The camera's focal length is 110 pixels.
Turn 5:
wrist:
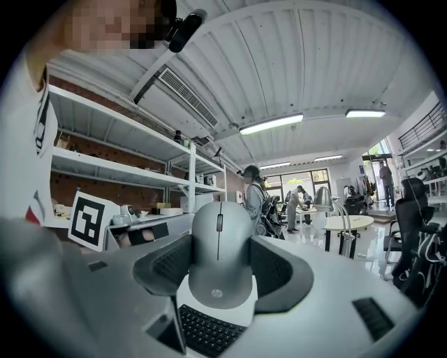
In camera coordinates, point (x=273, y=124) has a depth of 1.66 m.
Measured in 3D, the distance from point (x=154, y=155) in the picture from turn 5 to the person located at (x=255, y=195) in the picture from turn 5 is 1.45 m.
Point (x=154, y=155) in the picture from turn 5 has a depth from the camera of 1.36 m.
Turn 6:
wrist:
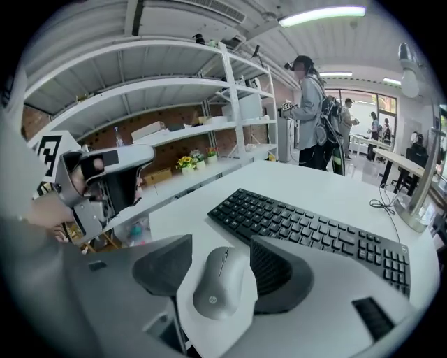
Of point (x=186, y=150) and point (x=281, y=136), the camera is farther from point (x=281, y=136).
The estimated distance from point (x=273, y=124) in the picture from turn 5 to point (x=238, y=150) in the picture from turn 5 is 1.74 m.
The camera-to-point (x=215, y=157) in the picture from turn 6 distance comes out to 1.30 m.
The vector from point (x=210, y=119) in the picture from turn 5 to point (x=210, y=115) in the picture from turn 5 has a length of 0.06 m.
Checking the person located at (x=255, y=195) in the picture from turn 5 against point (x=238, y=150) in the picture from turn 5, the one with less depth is the person located at (x=255, y=195) in the picture from turn 5.
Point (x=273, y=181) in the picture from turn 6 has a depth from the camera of 0.35 m.
